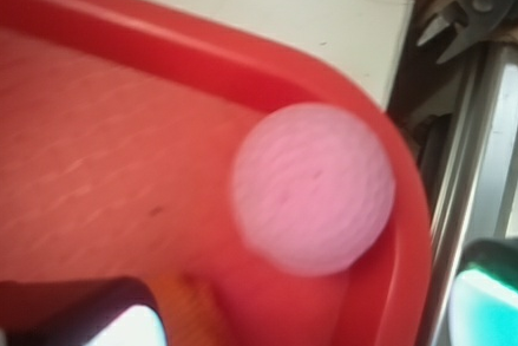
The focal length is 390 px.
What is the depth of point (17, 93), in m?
0.111
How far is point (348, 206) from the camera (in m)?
0.088
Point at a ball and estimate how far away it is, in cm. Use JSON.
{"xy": [314, 189], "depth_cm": 8.7}
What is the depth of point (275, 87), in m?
0.113
